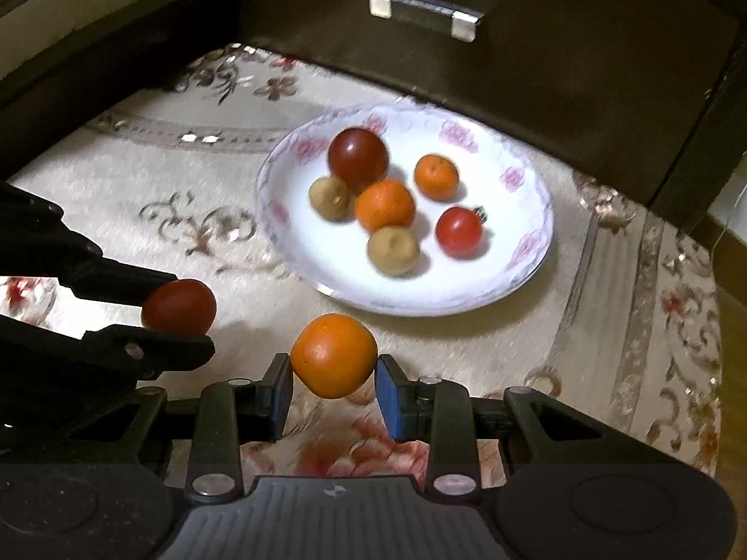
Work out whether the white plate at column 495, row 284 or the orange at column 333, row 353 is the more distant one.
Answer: white plate
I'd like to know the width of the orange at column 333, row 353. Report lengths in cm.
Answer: 2.8
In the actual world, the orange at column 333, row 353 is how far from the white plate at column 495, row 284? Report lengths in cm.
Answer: 11.3
